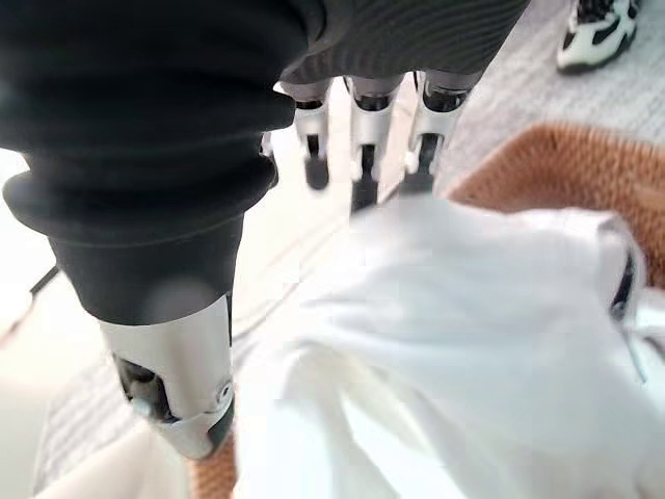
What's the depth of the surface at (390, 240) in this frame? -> Its depth is about 18.6 centimetres.
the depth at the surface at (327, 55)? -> Close to 9.1 centimetres.
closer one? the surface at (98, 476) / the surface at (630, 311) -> It's the surface at (630, 311).
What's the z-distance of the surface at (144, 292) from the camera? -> That's 5.6 centimetres.
